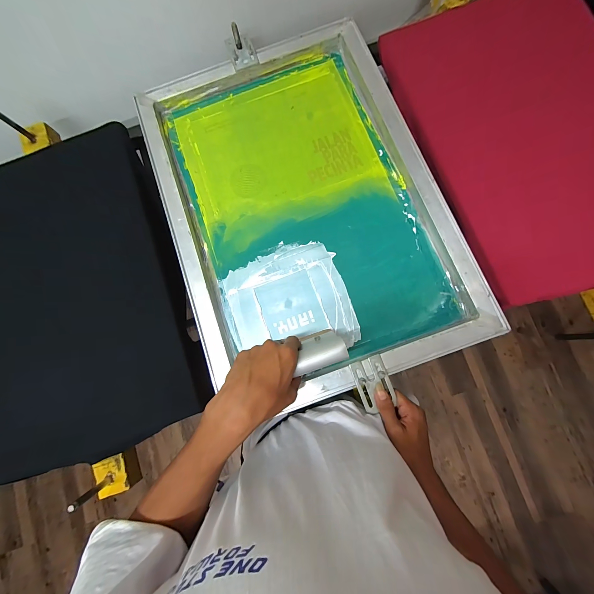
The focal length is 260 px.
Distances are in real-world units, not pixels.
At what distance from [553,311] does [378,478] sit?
1.56 m

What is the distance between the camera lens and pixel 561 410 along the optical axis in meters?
1.22

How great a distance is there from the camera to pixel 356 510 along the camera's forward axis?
0.21 meters

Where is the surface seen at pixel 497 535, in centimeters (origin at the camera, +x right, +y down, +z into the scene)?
(90.7, 108.0, 117.2)

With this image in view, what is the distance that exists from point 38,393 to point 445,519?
751mm

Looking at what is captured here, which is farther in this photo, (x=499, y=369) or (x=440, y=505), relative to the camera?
(x=499, y=369)

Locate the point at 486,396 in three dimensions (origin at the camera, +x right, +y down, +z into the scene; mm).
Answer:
(904, 473, 1233)

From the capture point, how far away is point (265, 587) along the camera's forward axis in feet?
0.51

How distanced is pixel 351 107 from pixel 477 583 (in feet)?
2.17

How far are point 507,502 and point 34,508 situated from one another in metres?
2.26

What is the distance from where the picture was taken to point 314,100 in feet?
1.71

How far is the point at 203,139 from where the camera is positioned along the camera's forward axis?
20.62 inches

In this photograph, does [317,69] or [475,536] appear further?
[317,69]

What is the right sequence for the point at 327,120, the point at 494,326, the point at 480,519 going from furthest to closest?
1. the point at 480,519
2. the point at 327,120
3. the point at 494,326

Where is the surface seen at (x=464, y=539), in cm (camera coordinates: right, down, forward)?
(20.1, 29.2, 31.2)

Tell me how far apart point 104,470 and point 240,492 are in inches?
15.59

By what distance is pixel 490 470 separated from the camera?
120.2 centimetres

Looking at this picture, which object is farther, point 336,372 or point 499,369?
point 499,369

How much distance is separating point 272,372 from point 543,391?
1556 mm

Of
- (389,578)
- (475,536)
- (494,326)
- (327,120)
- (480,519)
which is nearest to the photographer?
(389,578)

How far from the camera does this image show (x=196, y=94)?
537mm

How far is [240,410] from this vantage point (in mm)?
248

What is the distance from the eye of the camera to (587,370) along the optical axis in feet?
4.05
